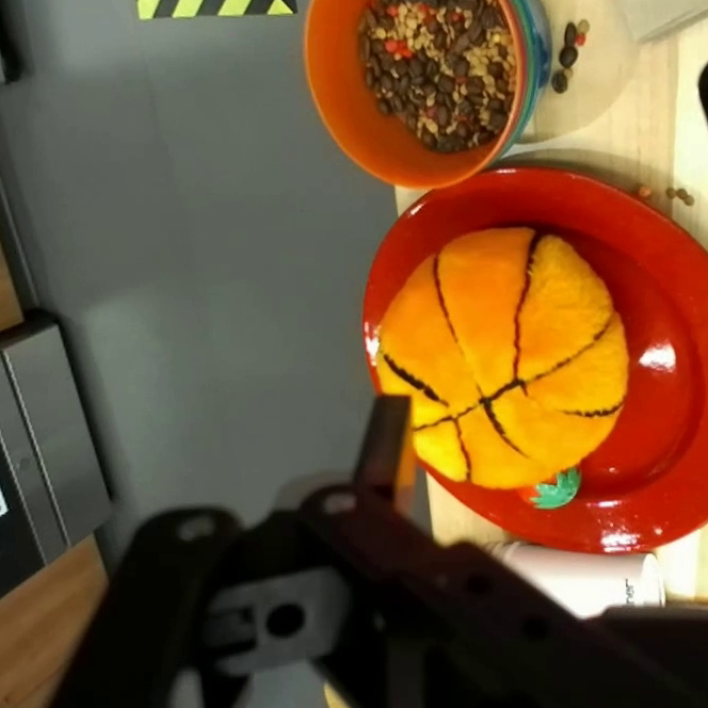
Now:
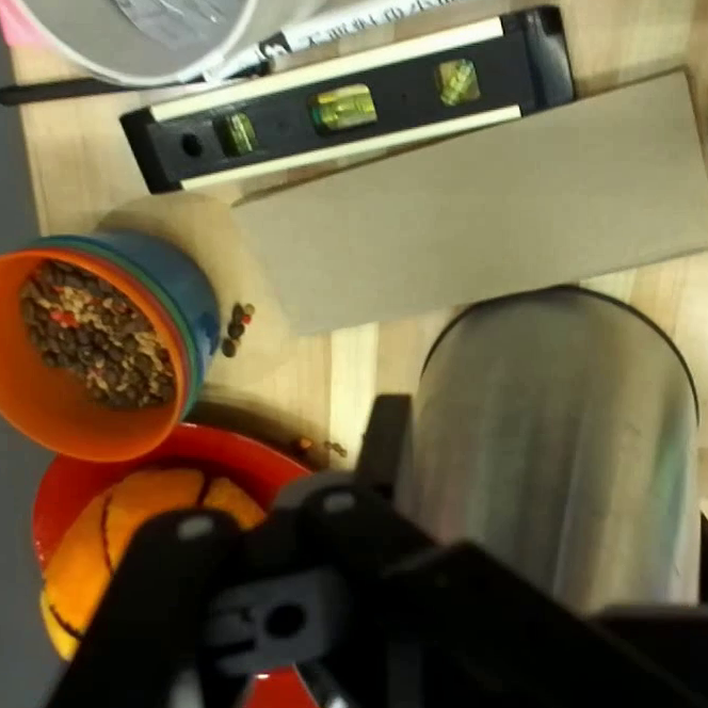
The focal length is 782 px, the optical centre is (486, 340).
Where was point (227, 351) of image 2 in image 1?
[558, 85]
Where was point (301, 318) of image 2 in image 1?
[643, 10]
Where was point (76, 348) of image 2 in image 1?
[407, 84]
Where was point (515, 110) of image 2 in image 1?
out of view
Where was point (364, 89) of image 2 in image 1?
out of view
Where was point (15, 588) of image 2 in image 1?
hidden
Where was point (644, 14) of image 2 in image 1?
out of view
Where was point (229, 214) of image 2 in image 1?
out of view
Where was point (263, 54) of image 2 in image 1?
out of view
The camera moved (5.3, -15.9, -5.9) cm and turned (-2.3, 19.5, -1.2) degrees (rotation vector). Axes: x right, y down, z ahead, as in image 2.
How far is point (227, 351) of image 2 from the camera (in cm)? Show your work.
Match in image 1: (558, 85)
Lens distortion: small
Corrected for the turn = (558, 85) rotated by (2.3, -19.5, 1.2) degrees = (293, 41)
Shift in y = 41 - 351 = -310 px
Pixels from centre = 41 - 340 = -299 px
Depth = (focal length × move down - pixels from centre × move ahead) / shift = (782 × (-15.9) - (-299) × (-5.9)) / (-310) = (-12433.8 - 1764.1) / (-310) = -14197.9 / (-310) = 45.8 cm
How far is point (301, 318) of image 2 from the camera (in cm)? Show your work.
Match in image 1: (643, 10)
Lens distortion: small
Corrected for the turn = (643, 10) rotated by (2.3, -19.5, 1.2) degrees = (382, -23)
Shift in y = -23 - 318 = -341 px
Pixels from centre = -23 - 340 = -363 px
Depth = (focal length × move down - pixels from centre × move ahead) / shift = (782 × (-15.9) - (-363) × (-5.9)) / (-341) = (-12433.8 - 2141.7) / (-341) = -14575.5 / (-341) = 42.7 cm
